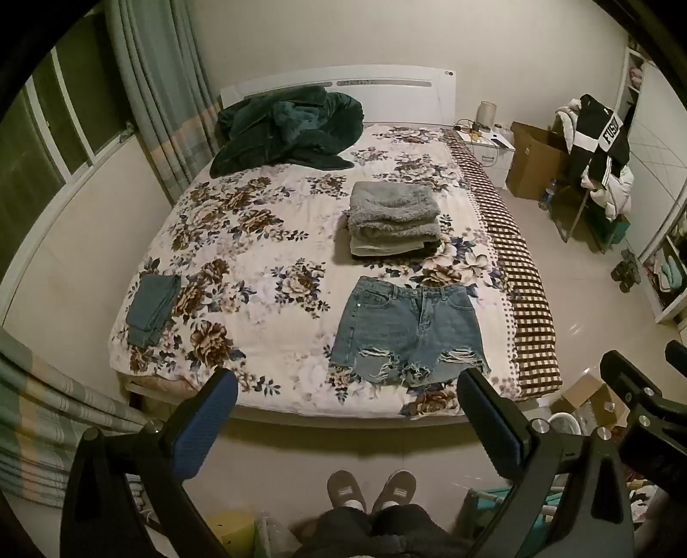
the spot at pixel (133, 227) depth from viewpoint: 50.1 inches
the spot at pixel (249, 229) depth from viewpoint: 45.7 inches
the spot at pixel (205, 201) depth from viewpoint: 53.4 inches
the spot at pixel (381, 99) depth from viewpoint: 70.4 inches
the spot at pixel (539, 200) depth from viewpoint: 77.7 inches
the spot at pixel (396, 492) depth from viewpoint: 33.0 inches
